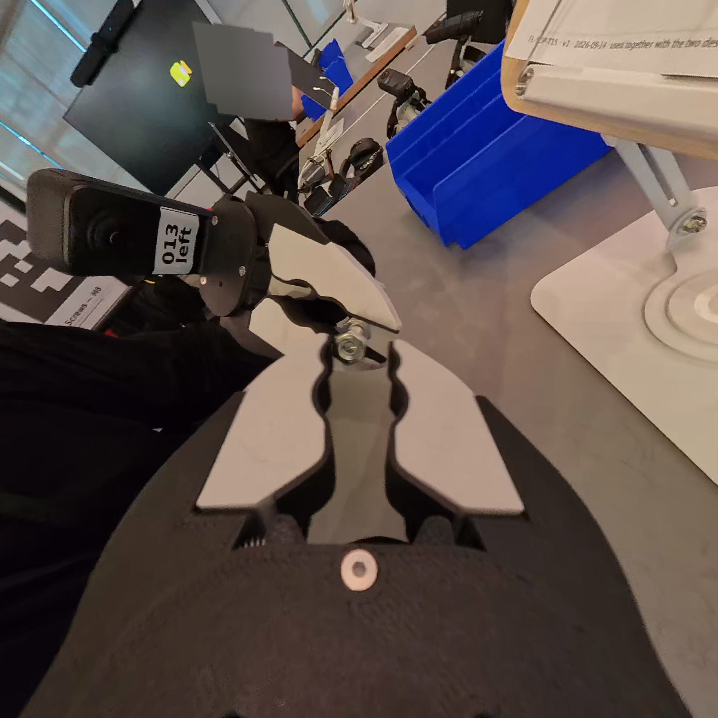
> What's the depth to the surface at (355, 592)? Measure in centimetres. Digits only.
4.8
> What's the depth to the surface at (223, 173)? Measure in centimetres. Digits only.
427.0
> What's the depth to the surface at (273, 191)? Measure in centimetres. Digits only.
218.5
